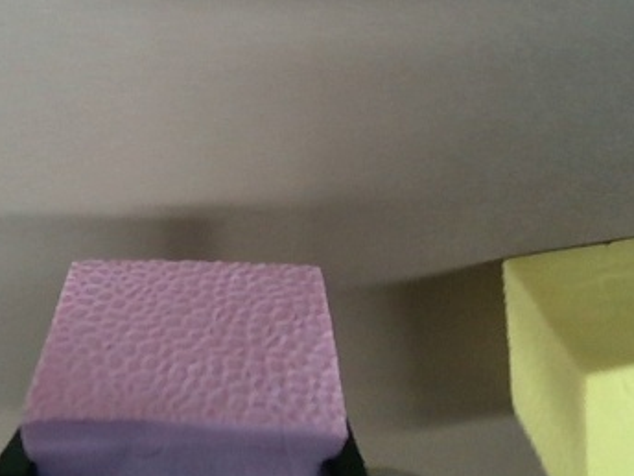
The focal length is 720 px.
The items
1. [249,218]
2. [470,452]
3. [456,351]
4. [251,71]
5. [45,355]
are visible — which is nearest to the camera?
[45,355]

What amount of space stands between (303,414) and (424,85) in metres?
0.107

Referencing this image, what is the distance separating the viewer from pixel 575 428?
0.189 m

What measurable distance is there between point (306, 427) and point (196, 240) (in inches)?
3.88

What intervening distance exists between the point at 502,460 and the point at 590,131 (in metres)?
0.121

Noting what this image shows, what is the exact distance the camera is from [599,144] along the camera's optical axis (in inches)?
8.45

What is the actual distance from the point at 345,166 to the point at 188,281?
0.068m

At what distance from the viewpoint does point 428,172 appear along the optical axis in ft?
0.696

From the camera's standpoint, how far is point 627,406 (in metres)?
0.181

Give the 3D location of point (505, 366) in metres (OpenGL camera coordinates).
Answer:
(0.061, -0.042, -0.247)

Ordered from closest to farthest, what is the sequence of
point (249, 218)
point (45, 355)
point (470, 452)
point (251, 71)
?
point (45, 355), point (251, 71), point (249, 218), point (470, 452)

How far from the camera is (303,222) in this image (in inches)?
8.47

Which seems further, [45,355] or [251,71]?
[251,71]

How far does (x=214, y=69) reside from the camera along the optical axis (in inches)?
7.52

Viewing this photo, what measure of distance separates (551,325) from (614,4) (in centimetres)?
8.7

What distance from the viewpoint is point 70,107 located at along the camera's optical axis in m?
0.191

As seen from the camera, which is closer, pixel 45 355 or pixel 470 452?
pixel 45 355

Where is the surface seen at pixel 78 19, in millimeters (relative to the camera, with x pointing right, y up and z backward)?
(-63, 58, -180)

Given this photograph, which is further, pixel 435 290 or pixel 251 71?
pixel 435 290

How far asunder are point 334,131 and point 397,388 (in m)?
0.093

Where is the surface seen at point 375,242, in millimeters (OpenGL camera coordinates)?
(17, -1, -221)

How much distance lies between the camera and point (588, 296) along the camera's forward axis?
8.10 inches

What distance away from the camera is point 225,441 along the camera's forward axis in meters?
0.124
